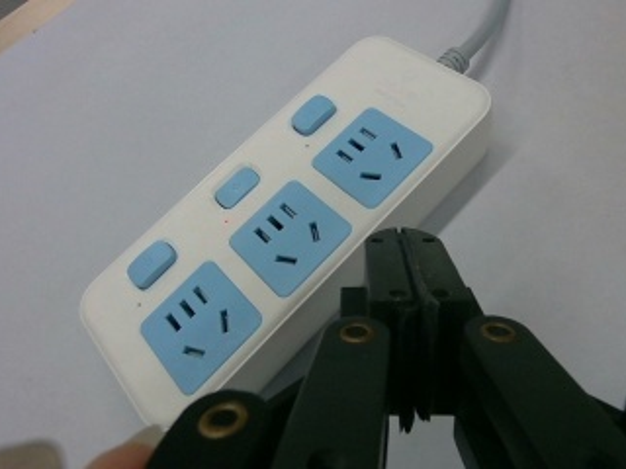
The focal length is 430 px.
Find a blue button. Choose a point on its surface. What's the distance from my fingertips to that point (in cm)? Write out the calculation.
Where the fingertips would meet: pixel (402, 262), depth ≈ 11.4 cm
Blue button: pixel (317, 110), depth ≈ 17.0 cm
Ahead = object depth - fingertip depth = 17.0 - 11.4 = 5.6 cm
Right of the fingertips ≈ -2.9 cm
Down from the fingertips ≈ -5.7 cm
Total distance = sqrt(ahead^2 + right^2 + down^2) = sqrt(5.6^2 + (-2.9)^2 + (-5.7)^2) = 8.5 cm
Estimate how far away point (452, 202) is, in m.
0.177
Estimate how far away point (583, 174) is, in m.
0.172
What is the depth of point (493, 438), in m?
0.063
